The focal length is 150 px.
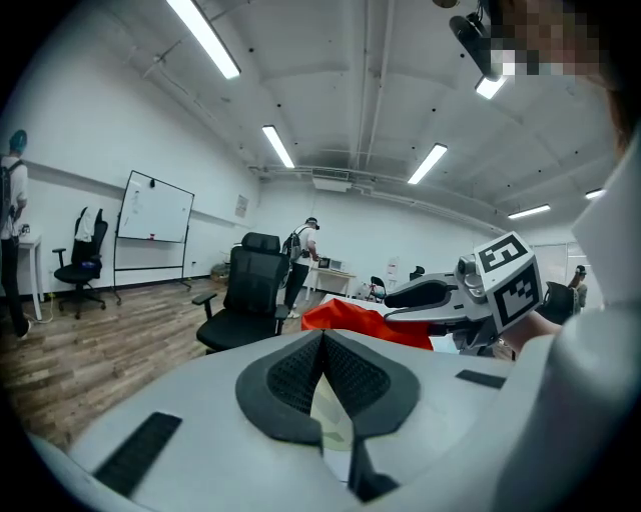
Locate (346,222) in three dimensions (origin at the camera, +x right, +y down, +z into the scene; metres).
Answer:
(0.648, -0.903, 4.088)

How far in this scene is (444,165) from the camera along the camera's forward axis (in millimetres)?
2766

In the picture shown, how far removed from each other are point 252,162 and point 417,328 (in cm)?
457.0

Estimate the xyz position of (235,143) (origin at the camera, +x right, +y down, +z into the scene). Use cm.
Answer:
(-194.8, -252.1, 267.4)

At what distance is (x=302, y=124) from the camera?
2.381 m

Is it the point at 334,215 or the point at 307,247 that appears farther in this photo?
the point at 334,215

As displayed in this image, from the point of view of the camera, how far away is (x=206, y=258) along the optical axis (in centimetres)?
296.1

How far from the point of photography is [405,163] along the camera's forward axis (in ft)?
10.139

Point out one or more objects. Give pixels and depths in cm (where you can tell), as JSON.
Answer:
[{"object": "orange container", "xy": [346, 320], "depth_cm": 27.9}, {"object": "black office chair", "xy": [243, 300], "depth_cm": 117.0}, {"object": "wooden floor", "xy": [90, 345]}, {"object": "whiteboard", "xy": [155, 222]}]

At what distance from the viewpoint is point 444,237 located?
12.069ft

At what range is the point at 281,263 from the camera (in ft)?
4.288

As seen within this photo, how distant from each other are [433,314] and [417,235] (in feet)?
14.651

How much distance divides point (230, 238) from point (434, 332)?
14.249 feet

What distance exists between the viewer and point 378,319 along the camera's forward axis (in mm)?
279

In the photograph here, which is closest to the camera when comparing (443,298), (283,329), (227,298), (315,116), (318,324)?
(443,298)

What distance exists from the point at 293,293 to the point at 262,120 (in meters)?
3.237

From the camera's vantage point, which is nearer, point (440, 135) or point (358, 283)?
point (440, 135)

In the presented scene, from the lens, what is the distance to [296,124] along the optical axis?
2382 millimetres
